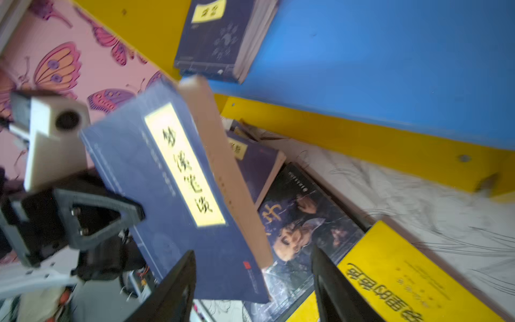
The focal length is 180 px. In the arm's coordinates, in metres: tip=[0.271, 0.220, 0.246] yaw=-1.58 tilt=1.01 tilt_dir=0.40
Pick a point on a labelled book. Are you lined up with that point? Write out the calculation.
Labelled book: pixel (158, 148)
Going straight down, the gripper lands at: (304, 252)
Offset right in the picture: about -0.069 m
Offset up in the picture: about 0.069 m
Picture right, in the arm's axes = (cos(yaw), sin(yaw)) = (cos(-1.58), sin(-1.58)) = (-0.009, -1.000)
Picture up, in the arm's axes = (-sin(yaw), cos(yaw)) = (1.000, -0.009)
Move = offset right * picture right + offset up * picture up = -0.069 * (-0.009, -1.000) + 0.069 * (1.000, -0.009) = (0.070, 0.068) m
Target = tip + move = (0.271, 0.220) + (0.070, 0.068) = (0.341, 0.288) m
Length of the move = sqrt(0.070^2 + 0.068^2) = 0.098 m
Lined up (within 0.02 m)? 0.098 >= 0.02, so no
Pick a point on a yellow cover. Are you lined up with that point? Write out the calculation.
Yellow cover: pixel (406, 287)
Going straight down, the gripper lands at: (304, 252)
Offset right in the picture: about 0.078 m
Offset up in the picture: about -0.040 m
Picture right, in the arm's axes = (cos(yaw), sin(yaw)) = (cos(-1.58), sin(-1.58)) = (-0.009, -1.000)
Picture up, in the arm's axes = (-sin(yaw), cos(yaw)) = (1.000, -0.009)
Move = offset right * picture right + offset up * picture up = 0.078 * (-0.009, -1.000) + (-0.040) * (1.000, -0.009) = (-0.041, -0.078) m
Target = tip + move = (0.271, 0.220) + (-0.041, -0.078) = (0.230, 0.142) m
Length of the move = sqrt((-0.041)^2 + (-0.078)^2) = 0.088 m
Lined up (within 0.02 m)? 0.088 >= 0.02, so no
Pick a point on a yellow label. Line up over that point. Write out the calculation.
Yellow label: pixel (163, 123)
Going straight down, the gripper lands at: (304, 252)
Offset right in the picture: about -0.053 m
Offset up in the picture: about 0.081 m
Picture right, in the arm's axes = (cos(yaw), sin(yaw)) = (cos(-1.58), sin(-1.58)) = (-0.009, -1.000)
Picture up, in the arm's axes = (-sin(yaw), cos(yaw)) = (1.000, -0.009)
Move = offset right * picture right + offset up * picture up = -0.053 * (-0.009, -1.000) + 0.081 * (1.000, -0.009) = (0.081, 0.052) m
Target = tip + move = (0.271, 0.220) + (0.081, 0.052) = (0.352, 0.272) m
Length of the move = sqrt(0.081^2 + 0.052^2) = 0.096 m
Already lined up (within 0.02 m)? 0.096 >= 0.02, so no
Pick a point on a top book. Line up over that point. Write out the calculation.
Top book: pixel (226, 26)
Going straight down, the gripper lands at: (304, 252)
Offset right in the picture: about -0.069 m
Offset up in the picture: about 0.290 m
Picture right, in the arm's axes = (cos(yaw), sin(yaw)) = (cos(-1.58), sin(-1.58)) = (-0.009, -1.000)
Picture up, in the arm's axes = (-sin(yaw), cos(yaw)) = (1.000, -0.009)
Move = offset right * picture right + offset up * picture up = -0.069 * (-0.009, -1.000) + 0.290 * (1.000, -0.009) = (0.291, 0.066) m
Target = tip + move = (0.271, 0.220) + (0.291, 0.066) = (0.562, 0.286) m
Length of the move = sqrt(0.291^2 + 0.066^2) = 0.298 m
Already lined up (within 0.02 m)? 0.298 >= 0.02, so no
